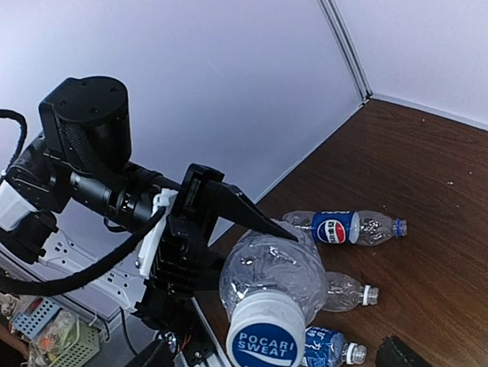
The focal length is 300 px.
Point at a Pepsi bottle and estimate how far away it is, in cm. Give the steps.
Pixel: (366, 227)
Endpoints: (345, 211), (345, 243)
Apparent size = 243 - 211 = 32 px
Physical size ≈ 5.4 cm
Depth = focal length * physical size / apparent size = 300 * 5.4 / 32 = 50.6 cm
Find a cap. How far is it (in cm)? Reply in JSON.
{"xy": [267, 331], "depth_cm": 10.3}
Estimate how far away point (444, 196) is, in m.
0.49
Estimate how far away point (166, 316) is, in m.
0.50
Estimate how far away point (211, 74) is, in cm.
61.9
